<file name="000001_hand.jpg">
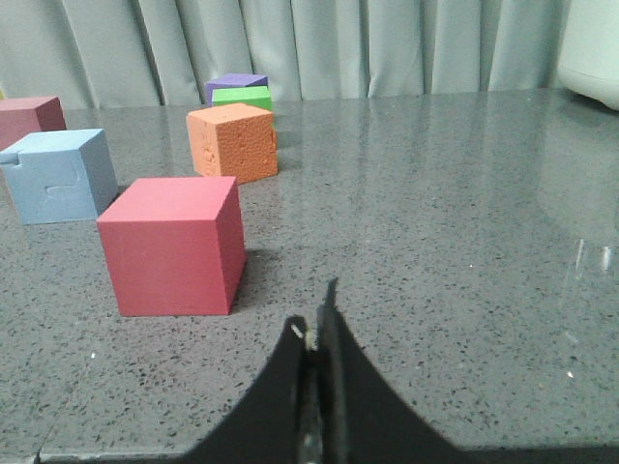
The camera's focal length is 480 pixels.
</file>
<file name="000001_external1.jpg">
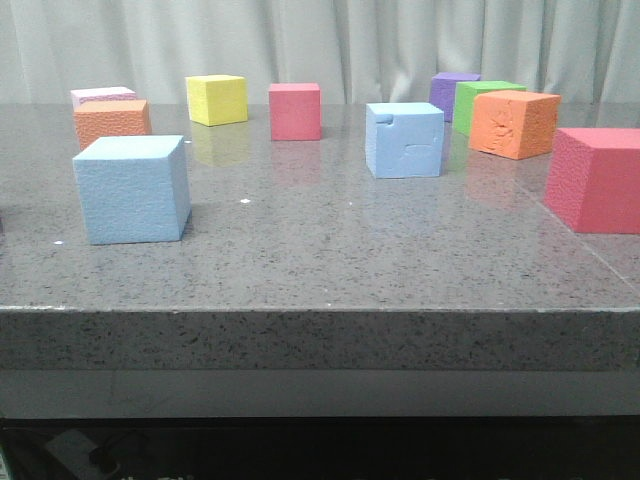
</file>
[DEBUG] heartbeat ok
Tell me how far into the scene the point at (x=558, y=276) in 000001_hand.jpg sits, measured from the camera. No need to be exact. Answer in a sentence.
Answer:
The depth is 285 millimeters.
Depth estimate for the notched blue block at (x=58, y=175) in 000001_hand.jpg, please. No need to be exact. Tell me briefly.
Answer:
Maybe 372 millimeters.
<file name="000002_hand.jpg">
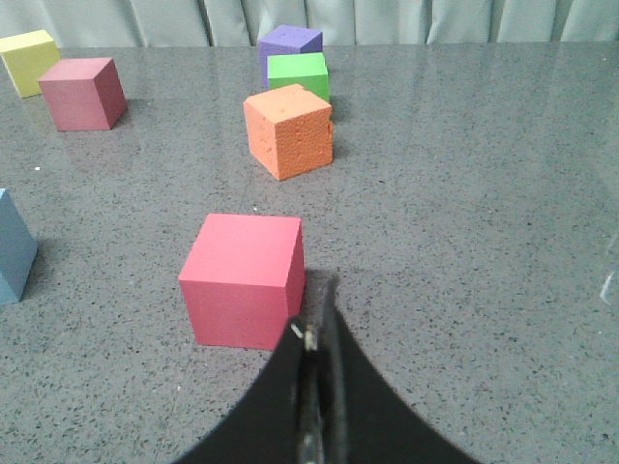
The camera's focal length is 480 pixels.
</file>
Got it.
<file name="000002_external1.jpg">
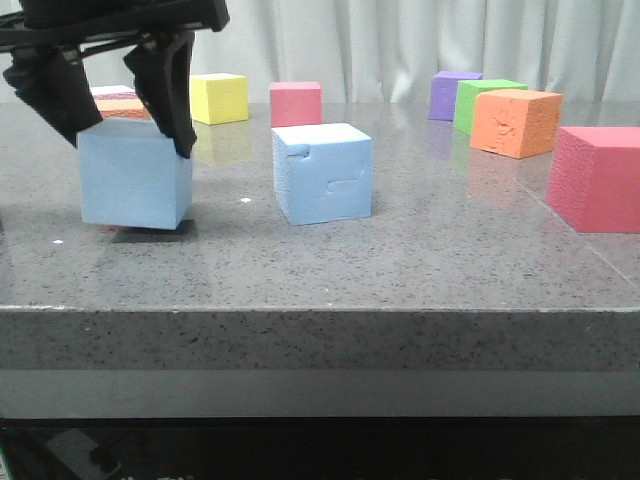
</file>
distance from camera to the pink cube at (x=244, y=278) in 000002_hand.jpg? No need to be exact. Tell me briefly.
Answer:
266 millimeters, roughly.
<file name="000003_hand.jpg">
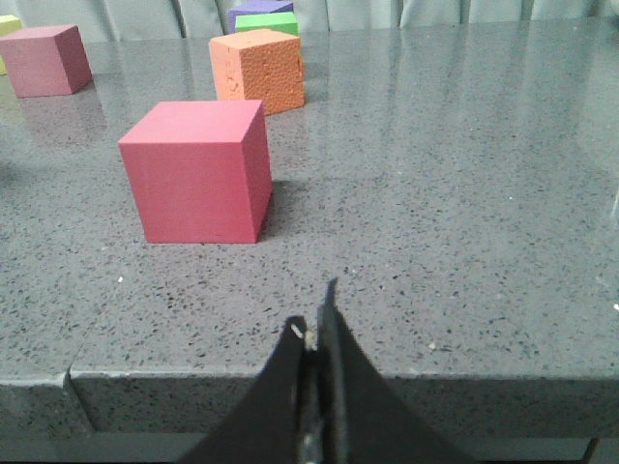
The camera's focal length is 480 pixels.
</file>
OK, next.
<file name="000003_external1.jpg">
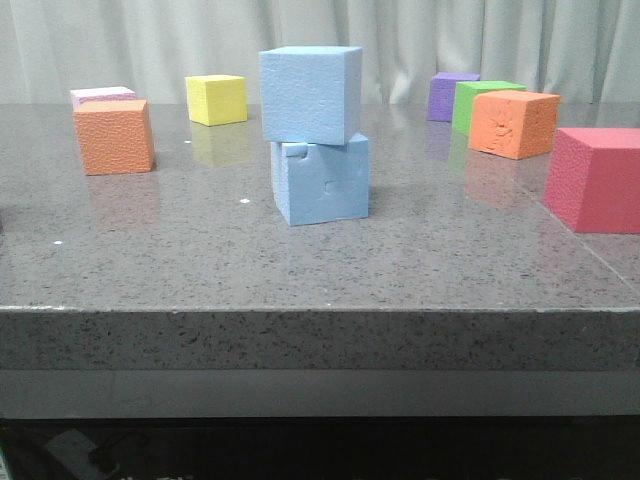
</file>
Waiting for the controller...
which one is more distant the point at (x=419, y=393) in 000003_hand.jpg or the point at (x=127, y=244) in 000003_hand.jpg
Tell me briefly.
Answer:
The point at (x=127, y=244) in 000003_hand.jpg.
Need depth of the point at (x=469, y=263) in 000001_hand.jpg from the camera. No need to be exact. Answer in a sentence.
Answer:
Its depth is about 303 millimeters.
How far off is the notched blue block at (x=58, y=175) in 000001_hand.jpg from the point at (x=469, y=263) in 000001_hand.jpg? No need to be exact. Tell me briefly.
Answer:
Around 310 millimeters, point to point.
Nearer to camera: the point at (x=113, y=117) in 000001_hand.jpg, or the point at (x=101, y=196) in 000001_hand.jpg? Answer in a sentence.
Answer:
The point at (x=101, y=196) in 000001_hand.jpg is nearer the lens.
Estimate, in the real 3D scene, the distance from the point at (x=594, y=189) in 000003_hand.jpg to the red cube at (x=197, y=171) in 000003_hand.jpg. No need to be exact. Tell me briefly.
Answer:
Best guess: 230 millimeters.
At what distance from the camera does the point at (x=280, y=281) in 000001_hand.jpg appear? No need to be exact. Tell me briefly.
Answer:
293 millimeters, roughly.
